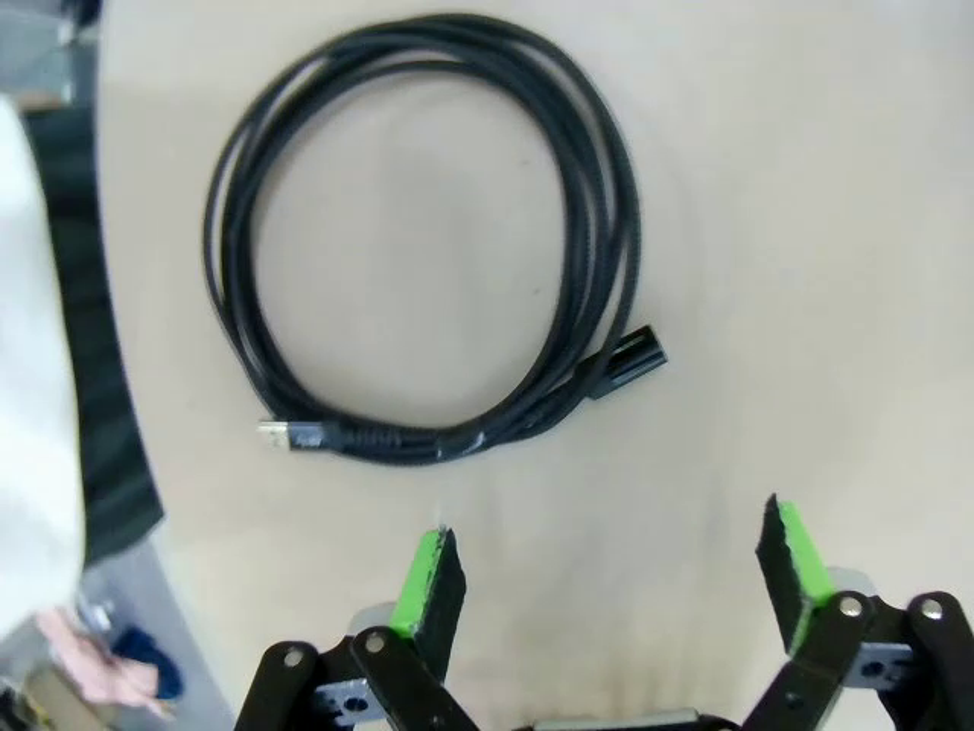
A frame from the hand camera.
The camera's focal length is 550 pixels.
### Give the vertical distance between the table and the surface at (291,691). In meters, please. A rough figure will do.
0.08

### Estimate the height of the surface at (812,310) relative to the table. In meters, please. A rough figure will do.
0.00

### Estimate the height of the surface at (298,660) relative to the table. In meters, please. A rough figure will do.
0.08

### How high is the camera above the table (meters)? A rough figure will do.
0.13

